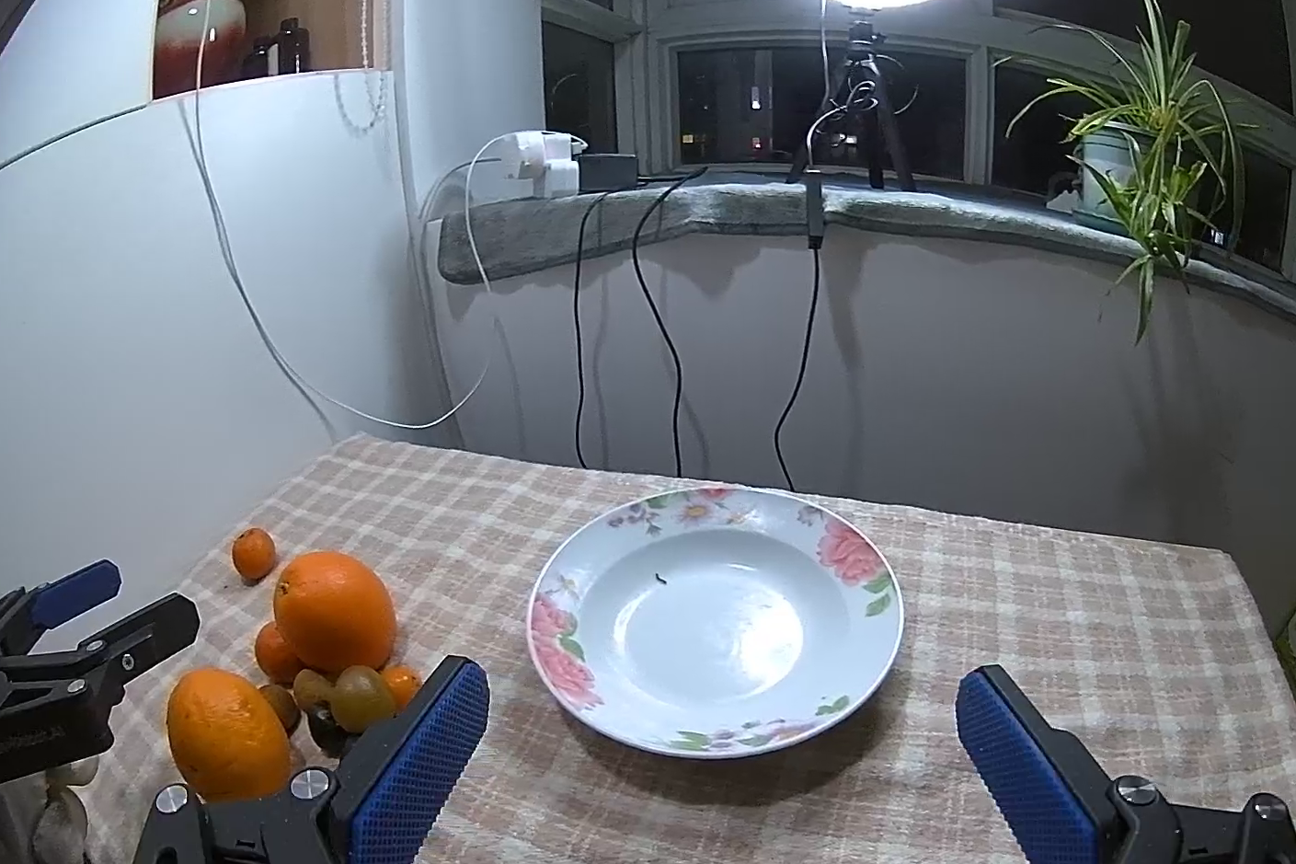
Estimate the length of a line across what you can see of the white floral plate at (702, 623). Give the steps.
Actual size ≈ 17.5 cm
Opposite edges: (527, 622), (902, 622)
Size in pixels = 902 - 527 = 375 px
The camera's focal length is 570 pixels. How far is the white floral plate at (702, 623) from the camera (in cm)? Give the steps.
Depth = focal length · actual size / size in pixels = 570 · 17.5 / 375 = 26.6 cm
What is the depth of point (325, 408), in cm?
47.5
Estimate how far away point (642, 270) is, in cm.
50.8
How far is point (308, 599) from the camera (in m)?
0.221
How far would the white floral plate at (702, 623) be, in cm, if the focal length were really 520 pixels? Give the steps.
Depth = focal length · actual size / size in pixels = 520 · 17.5 / 375 = 24.3 cm
